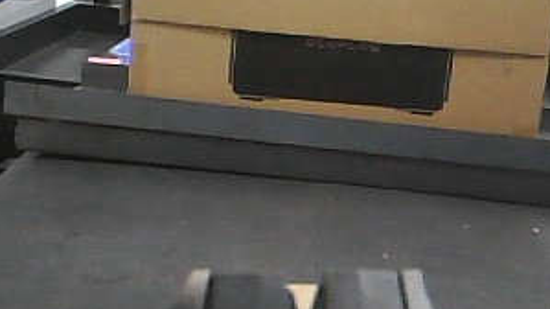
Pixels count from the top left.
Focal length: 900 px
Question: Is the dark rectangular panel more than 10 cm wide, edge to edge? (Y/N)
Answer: N.

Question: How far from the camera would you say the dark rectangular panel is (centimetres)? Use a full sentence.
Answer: Looking through the camera, the dark rectangular panel is about 101.9 cm away.

